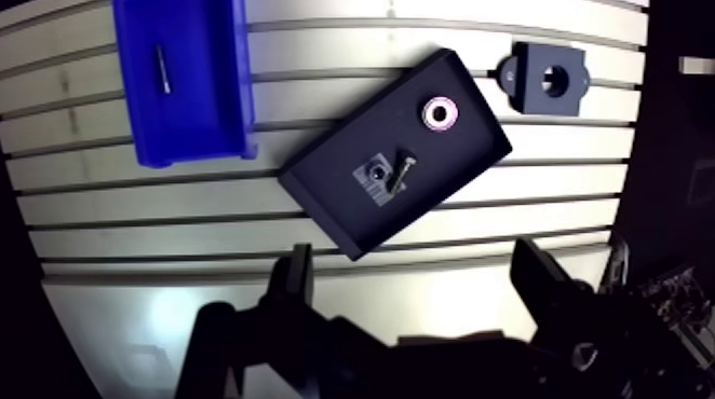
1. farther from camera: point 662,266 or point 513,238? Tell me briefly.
Looks like point 662,266.
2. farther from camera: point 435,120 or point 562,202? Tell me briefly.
Looks like point 562,202.
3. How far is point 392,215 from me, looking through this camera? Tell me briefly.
About 45.1 cm from the camera.
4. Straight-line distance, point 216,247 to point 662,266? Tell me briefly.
Roughly 241.8 cm.
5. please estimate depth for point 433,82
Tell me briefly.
Roughly 39.4 cm from the viewpoint.
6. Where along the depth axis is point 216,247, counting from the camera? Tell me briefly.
I'd estimate 45.1 cm.
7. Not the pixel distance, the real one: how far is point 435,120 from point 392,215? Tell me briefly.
Roughly 11.5 cm in a straight line.
